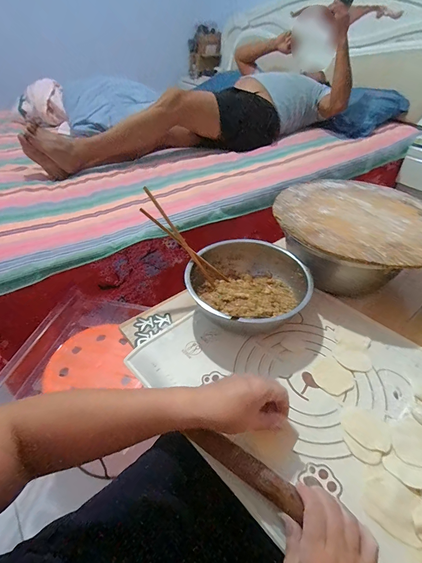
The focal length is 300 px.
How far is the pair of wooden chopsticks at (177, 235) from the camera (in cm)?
58.9
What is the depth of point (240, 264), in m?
0.54
